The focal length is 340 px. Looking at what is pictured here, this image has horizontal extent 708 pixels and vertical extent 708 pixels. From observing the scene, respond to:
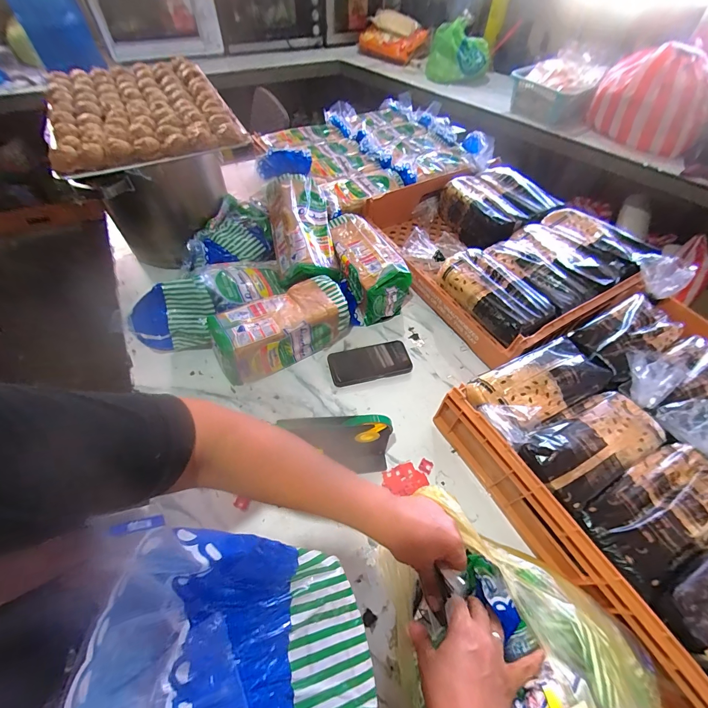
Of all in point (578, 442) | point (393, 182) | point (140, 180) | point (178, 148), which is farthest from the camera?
point (393, 182)

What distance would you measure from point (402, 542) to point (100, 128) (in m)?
0.837

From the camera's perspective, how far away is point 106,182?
66.8 centimetres

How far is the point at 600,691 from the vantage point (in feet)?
1.007

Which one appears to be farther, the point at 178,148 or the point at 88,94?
the point at 88,94

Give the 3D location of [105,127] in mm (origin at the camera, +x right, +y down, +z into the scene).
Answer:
(-451, -410, 613)

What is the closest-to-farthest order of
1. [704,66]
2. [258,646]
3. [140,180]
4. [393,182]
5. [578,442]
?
[258,646]
[578,442]
[140,180]
[393,182]
[704,66]

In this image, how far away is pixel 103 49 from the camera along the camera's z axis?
1450 mm

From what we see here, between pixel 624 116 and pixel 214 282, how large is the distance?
72.03 inches

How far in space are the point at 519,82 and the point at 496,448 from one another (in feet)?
6.075

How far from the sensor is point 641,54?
147.1cm

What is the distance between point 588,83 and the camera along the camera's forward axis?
61.89 inches

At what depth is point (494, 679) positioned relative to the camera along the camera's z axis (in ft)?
1.015

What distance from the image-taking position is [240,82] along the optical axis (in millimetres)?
1923

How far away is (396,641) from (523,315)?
0.569 metres

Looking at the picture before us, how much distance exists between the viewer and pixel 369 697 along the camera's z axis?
249 millimetres

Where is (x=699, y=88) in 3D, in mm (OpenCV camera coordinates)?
(1333, -1024, 1306)

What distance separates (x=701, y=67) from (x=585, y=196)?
0.688 meters

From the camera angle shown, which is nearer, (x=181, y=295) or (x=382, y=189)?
(x=181, y=295)

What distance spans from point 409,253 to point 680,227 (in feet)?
5.928

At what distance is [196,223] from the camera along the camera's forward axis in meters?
0.797

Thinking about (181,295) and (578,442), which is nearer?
(578,442)

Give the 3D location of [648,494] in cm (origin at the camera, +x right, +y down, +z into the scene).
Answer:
(40.9, 19.5, 46.9)
